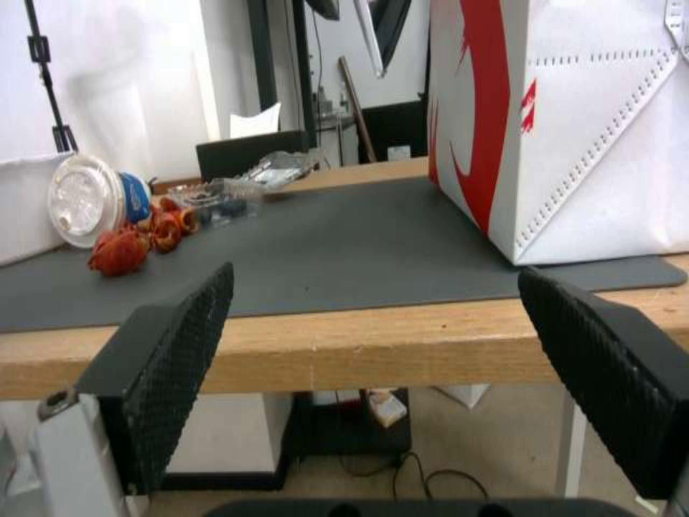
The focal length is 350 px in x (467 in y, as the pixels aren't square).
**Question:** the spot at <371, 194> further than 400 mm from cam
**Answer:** yes

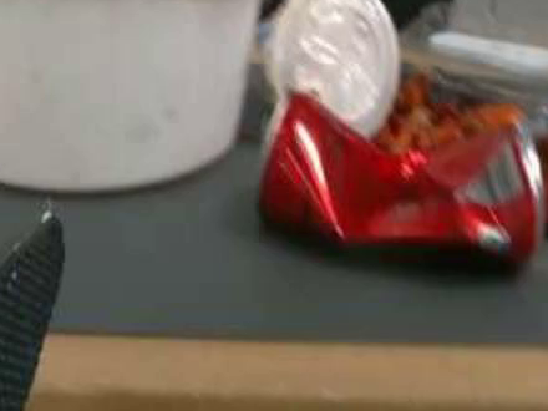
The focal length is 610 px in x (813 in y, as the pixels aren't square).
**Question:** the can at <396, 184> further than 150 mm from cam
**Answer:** yes

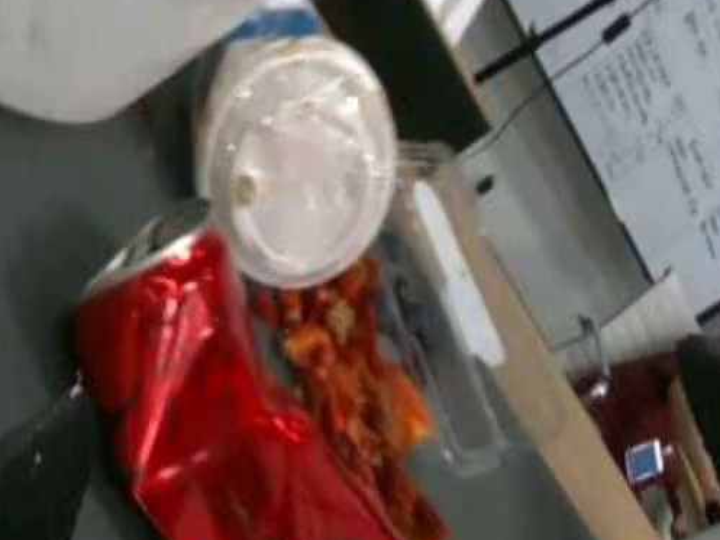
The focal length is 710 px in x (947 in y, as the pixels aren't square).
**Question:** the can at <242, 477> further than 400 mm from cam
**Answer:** no

